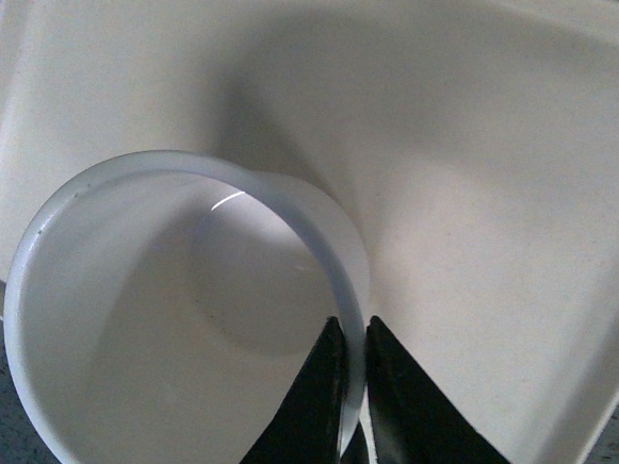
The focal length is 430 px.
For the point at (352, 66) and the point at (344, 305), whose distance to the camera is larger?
The point at (352, 66)
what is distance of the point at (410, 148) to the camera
168 millimeters
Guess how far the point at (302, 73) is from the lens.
175 millimeters
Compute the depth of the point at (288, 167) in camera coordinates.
179 millimeters
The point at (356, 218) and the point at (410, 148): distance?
35 millimeters
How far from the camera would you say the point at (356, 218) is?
175 millimeters
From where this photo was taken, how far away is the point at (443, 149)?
165 millimeters
